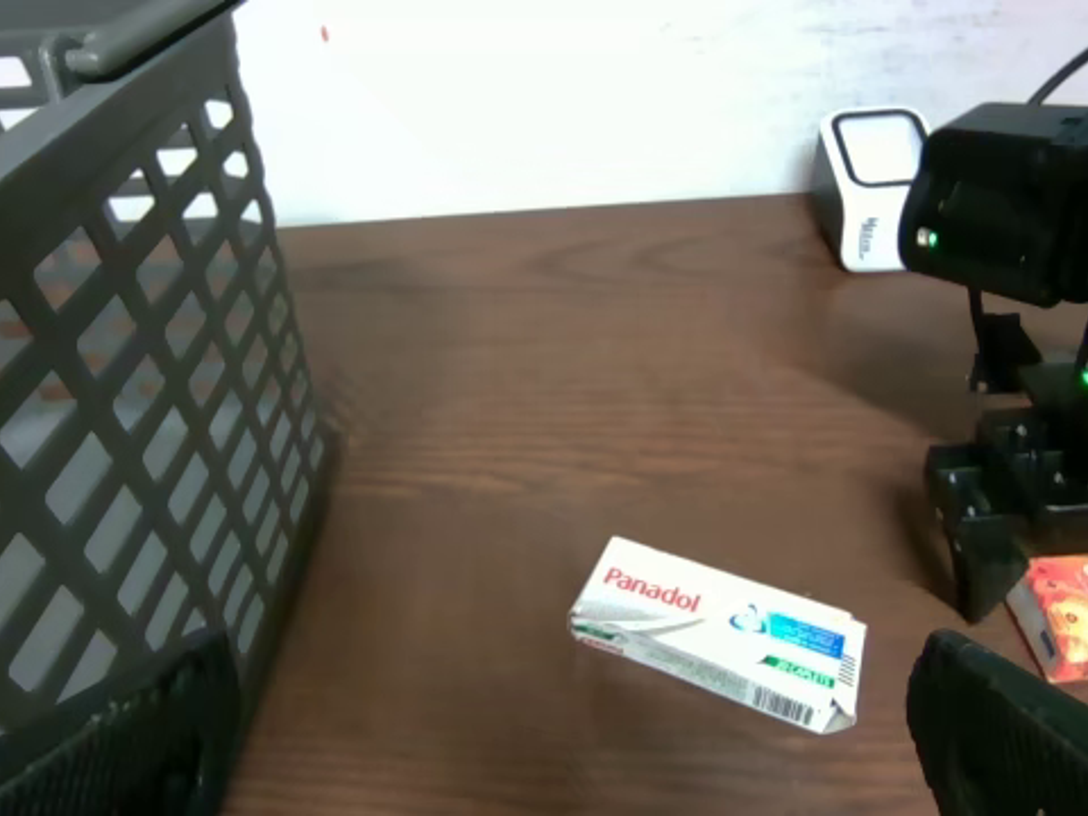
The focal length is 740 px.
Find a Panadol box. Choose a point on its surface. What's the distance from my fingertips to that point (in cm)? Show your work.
Where the fingertips would meet: pixel (565, 669), depth ~ 9.5 cm
Panadol box: pixel (765, 647), depth ~ 32.7 cm
Ahead = object depth - fingertip depth = 32.7 - 9.5 = 23.2 cm
Right of the fingertips ~ 8.7 cm
Down from the fingertips ~ 7.2 cm
Total distance = sqrt(ahead**2 + right**2 + down**2) = sqrt(23.2**2 + 8.7**2 + 7.2**2) = 25.8 cm
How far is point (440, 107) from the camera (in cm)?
61.8
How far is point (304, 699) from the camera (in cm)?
34.6
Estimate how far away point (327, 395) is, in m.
0.51
